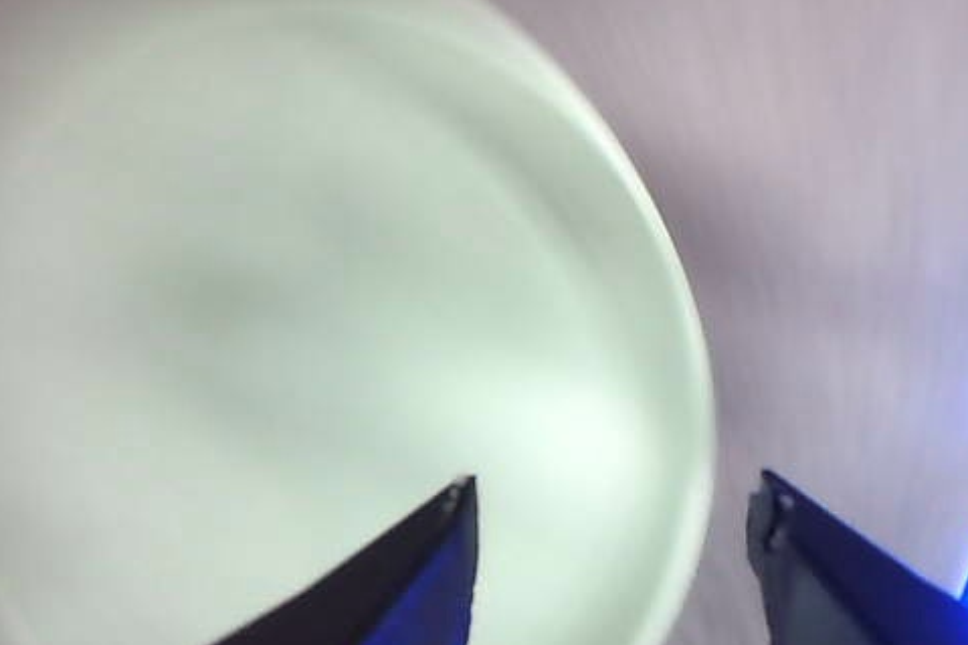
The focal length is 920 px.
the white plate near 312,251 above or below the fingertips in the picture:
Above
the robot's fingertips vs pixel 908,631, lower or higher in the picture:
Higher
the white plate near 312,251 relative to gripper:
Left: 7.3 cm, up: 1.0 cm, forward: 9.6 cm
